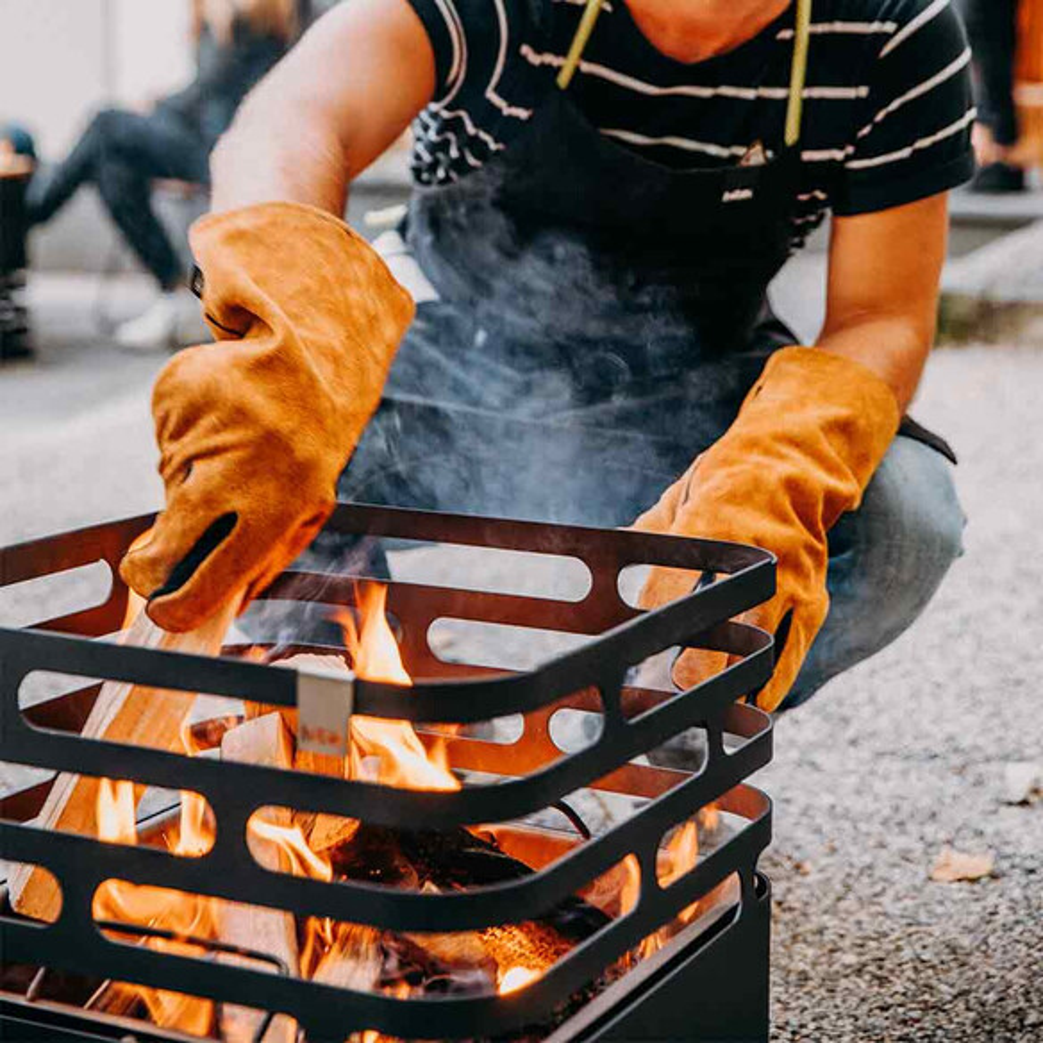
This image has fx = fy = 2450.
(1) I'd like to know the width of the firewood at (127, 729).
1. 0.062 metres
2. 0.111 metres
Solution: 1
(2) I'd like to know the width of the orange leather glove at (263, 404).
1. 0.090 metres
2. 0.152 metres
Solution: 2
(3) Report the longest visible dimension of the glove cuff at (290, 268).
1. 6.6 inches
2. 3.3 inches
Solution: 1
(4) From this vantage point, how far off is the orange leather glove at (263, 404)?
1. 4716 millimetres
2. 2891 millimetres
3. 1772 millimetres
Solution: 3
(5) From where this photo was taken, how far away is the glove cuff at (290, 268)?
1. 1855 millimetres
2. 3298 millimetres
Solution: 1
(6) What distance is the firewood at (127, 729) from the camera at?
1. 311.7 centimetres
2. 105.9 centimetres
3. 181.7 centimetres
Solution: 3
